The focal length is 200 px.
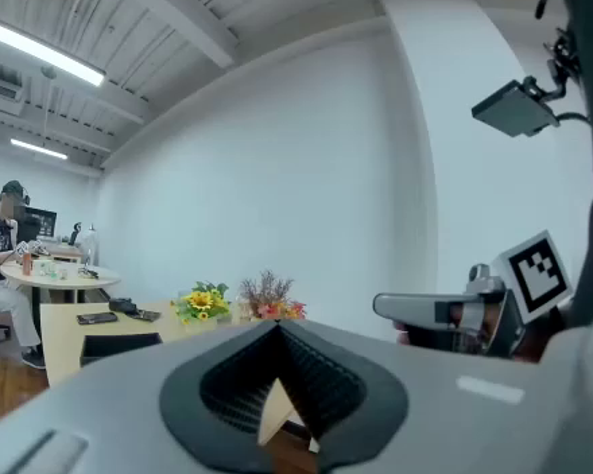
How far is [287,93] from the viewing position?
1.290 m

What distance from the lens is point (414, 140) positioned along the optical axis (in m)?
0.941

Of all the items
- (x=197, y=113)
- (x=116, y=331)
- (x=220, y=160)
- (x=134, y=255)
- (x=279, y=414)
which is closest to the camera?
(x=279, y=414)

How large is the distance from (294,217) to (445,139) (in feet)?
2.791

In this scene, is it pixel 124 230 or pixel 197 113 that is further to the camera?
pixel 124 230

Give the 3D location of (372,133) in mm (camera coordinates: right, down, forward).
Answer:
(435, -570, 1035)

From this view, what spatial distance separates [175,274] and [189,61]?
88.92 inches

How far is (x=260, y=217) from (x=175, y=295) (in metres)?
1.112

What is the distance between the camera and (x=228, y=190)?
143.6 cm

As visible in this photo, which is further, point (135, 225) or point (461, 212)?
point (135, 225)

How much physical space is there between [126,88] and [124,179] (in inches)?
52.72

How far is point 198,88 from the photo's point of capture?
1647 millimetres

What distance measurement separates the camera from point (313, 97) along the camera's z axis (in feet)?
3.944

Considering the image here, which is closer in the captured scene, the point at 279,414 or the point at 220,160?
the point at 279,414

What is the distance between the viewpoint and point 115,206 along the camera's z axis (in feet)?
8.133

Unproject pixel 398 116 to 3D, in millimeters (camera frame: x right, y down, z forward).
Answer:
(581, -662, 978)

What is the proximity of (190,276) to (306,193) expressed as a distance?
1161mm

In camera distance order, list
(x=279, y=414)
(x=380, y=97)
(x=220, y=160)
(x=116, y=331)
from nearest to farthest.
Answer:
(x=279, y=414) < (x=116, y=331) < (x=380, y=97) < (x=220, y=160)

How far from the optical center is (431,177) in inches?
35.11

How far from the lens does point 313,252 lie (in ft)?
3.682

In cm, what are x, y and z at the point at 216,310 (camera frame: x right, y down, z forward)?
(-30.2, 28.6, 72.4)

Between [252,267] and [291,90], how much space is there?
128.9 centimetres

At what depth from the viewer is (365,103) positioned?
105.7cm
